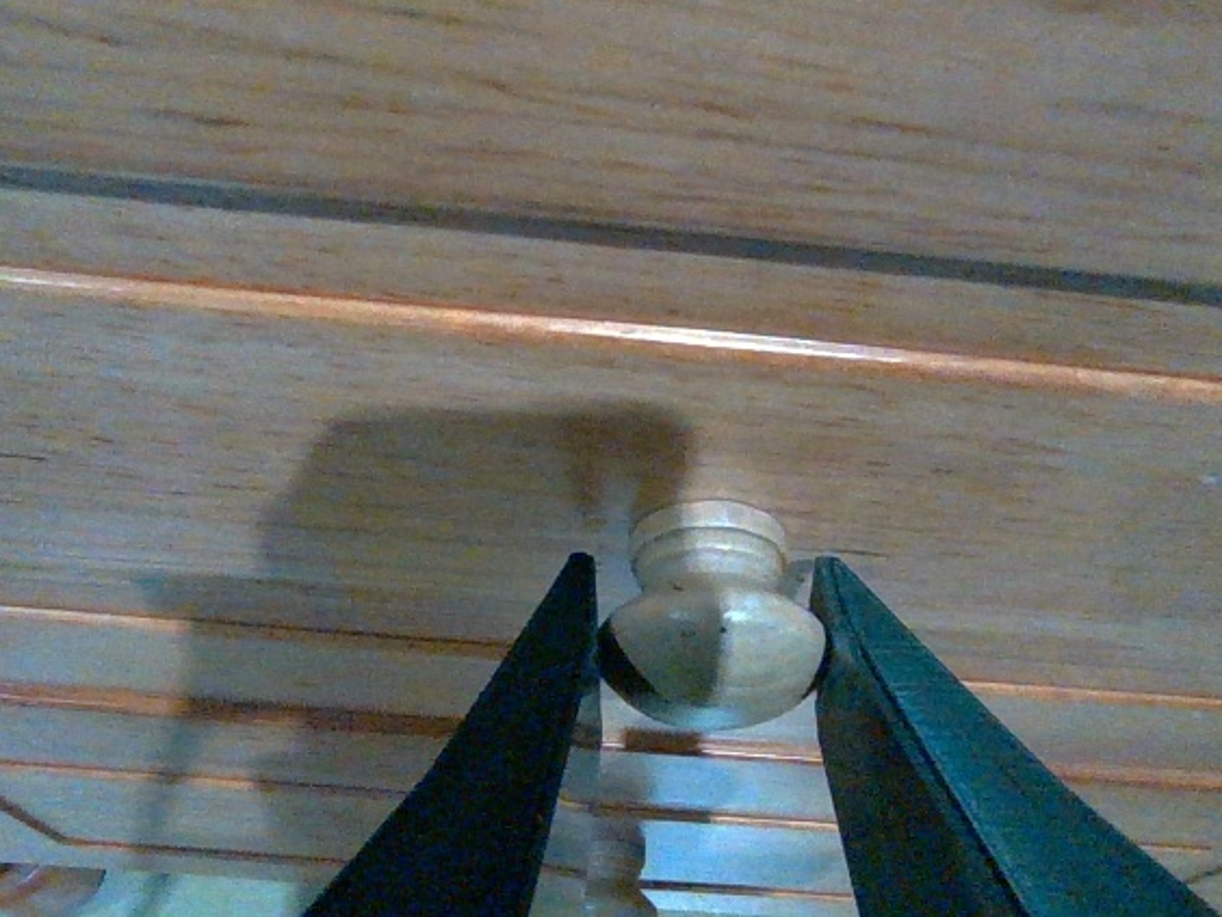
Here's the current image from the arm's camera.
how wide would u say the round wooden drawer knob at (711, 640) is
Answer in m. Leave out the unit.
0.020
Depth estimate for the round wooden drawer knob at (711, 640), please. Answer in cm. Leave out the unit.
8.3
